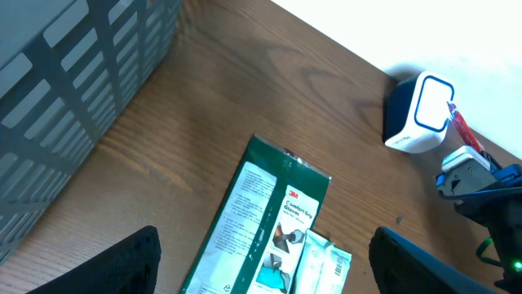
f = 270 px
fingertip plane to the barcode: 20.1cm.
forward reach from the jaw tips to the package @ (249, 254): 17.1cm.
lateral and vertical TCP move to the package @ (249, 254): Left by 1.7cm, then down by 19.7cm.
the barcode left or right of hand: Right.
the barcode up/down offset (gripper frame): Down by 23.9cm.
